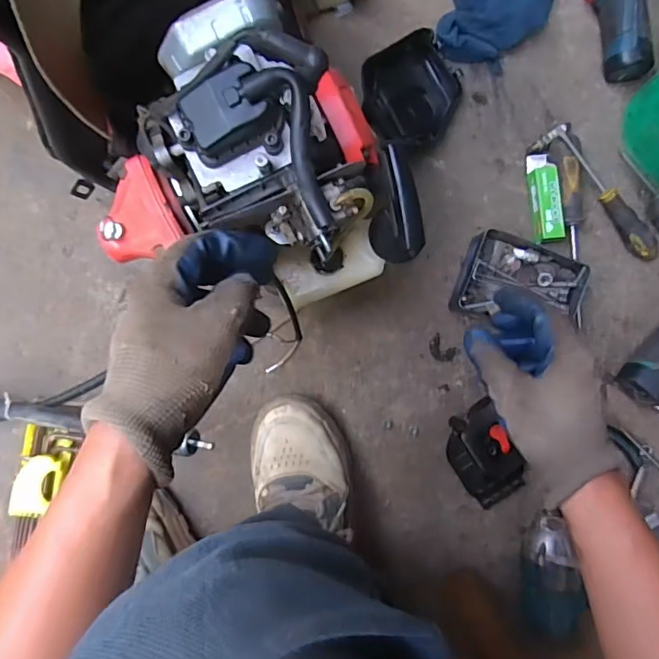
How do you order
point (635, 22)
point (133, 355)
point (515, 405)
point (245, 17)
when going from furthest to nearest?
point (635, 22) > point (515, 405) > point (245, 17) > point (133, 355)

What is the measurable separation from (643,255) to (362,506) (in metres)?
0.442

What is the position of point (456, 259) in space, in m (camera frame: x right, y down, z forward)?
(0.152, -0.084, 0.607)

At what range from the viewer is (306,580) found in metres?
0.175

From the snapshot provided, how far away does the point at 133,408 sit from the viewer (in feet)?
0.829

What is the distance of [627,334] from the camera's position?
0.611m

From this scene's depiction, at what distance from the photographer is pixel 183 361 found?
0.260 m

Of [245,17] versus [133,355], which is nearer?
[133,355]

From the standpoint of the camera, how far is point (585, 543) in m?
0.328

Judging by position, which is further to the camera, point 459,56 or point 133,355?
point 459,56

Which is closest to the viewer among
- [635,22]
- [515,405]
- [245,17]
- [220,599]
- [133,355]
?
[220,599]

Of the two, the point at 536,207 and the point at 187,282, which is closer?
the point at 187,282

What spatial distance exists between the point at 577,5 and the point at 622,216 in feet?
0.882

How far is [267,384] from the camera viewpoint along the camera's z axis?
0.599 metres

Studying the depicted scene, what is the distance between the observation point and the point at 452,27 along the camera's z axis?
0.580 m

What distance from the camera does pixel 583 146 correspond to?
612 mm

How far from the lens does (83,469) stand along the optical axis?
249mm

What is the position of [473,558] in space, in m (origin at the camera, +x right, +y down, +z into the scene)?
(0.168, 0.267, 0.591)

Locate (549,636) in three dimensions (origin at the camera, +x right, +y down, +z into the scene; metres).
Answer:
(0.238, 0.332, 0.548)

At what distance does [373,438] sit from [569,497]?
0.941 feet

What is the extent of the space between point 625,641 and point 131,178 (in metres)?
0.467

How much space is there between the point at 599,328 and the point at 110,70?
583 mm

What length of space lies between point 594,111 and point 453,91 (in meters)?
0.184
